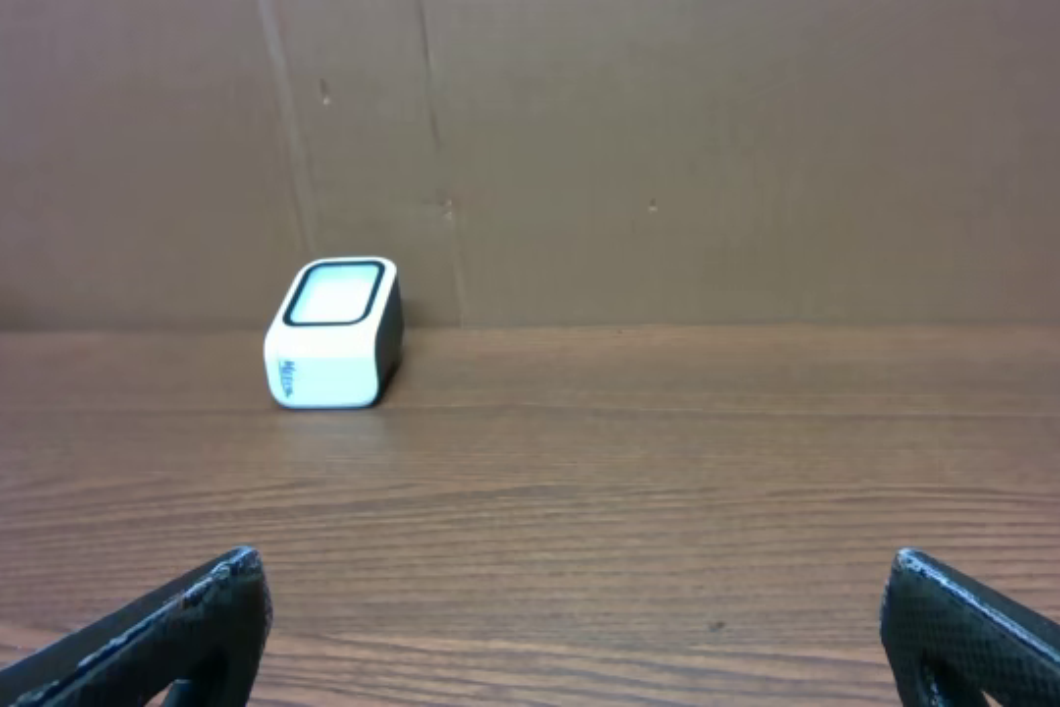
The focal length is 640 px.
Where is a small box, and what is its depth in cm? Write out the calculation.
Pixel: (334, 334)
Edges: (267, 332), (401, 332)
Apparent size = 401 - 267 = 134 px
True size ≈ 10.6 cm
Distance from the camera = focal length * true size / apparent size = 640 * 10.6 / 134 = 50.6 cm
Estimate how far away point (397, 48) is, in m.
0.557
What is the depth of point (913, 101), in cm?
54.4
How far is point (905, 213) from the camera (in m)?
0.585
